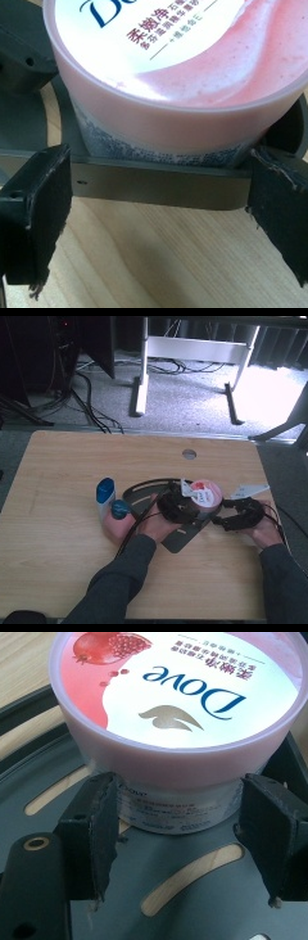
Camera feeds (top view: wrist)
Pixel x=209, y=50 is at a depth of 0.089 metres.
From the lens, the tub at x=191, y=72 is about 0.085 metres away.
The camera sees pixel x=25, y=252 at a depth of 0.064 metres.
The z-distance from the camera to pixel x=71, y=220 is 0.134 metres.
